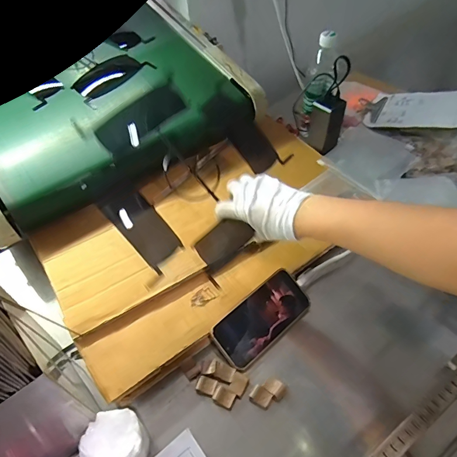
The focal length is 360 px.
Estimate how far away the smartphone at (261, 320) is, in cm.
53.5
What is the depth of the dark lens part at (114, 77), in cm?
76.5
